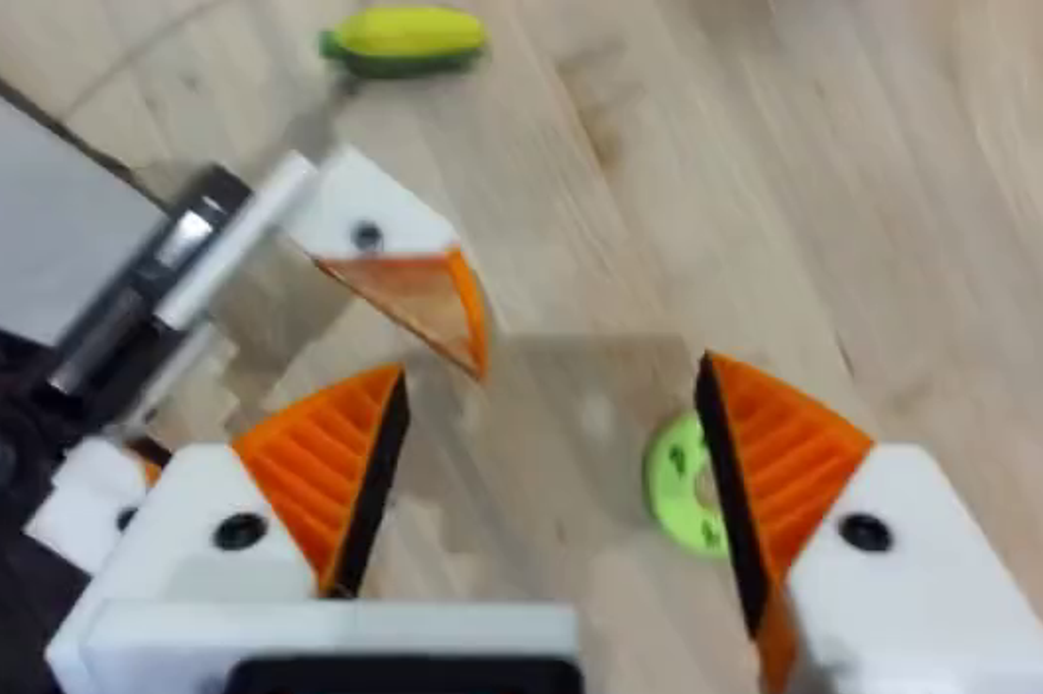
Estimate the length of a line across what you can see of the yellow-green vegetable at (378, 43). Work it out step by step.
True span ~ 9.2 cm
Endpoints: (319, 43), (485, 43)
Span in the image = 485 - 319 = 166 px
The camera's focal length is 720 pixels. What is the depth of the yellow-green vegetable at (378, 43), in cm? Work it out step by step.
Distance = focal length * true span / span in the image = 720 * 9.2 / 166 = 39.9 cm
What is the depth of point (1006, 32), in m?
0.463
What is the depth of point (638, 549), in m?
0.449
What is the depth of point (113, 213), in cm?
21.8
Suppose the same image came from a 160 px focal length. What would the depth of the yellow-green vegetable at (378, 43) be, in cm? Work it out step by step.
Distance = focal length * true span / span in the image = 160 * 9.2 / 166 = 8.9 cm
